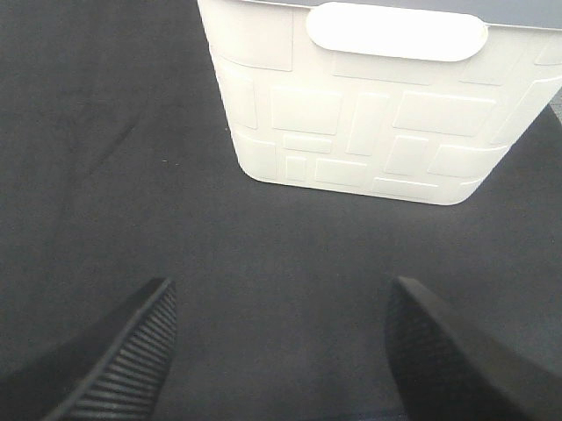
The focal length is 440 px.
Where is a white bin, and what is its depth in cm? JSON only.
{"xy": [386, 104], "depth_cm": 27.9}
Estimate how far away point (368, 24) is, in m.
0.23
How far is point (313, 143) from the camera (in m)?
0.33
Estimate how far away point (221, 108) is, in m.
0.45
